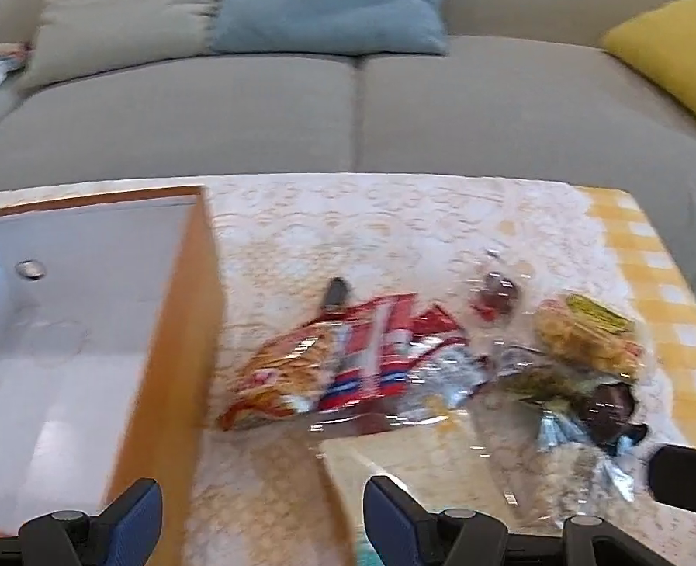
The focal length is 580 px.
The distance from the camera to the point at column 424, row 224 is 23 in.
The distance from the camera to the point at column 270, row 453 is 15 in.
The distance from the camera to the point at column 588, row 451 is 13 in.
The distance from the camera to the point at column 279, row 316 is 19 in.
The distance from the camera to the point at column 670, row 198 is 27 in.
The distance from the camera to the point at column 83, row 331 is 18 in.
